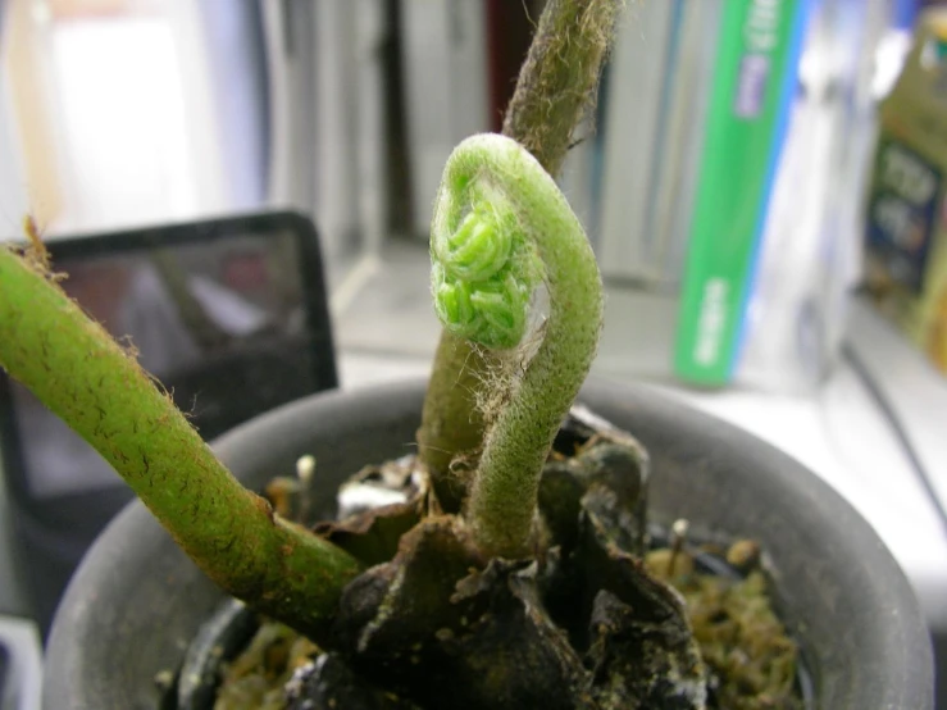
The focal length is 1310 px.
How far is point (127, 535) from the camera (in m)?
0.195
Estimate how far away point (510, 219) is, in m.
0.134
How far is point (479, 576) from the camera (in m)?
0.169
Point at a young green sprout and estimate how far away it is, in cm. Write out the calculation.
Position in the image: (492, 312)
Endpoints: (504, 139), (527, 554)
Span in pixels = √((527 − 504)² + (554 − 139)²) = 416 px
True span ≈ 4.3 cm
Distance = focal length × true span ÷ span in pixels = 1310 × 4.3 ÷ 416 = 13.5 cm
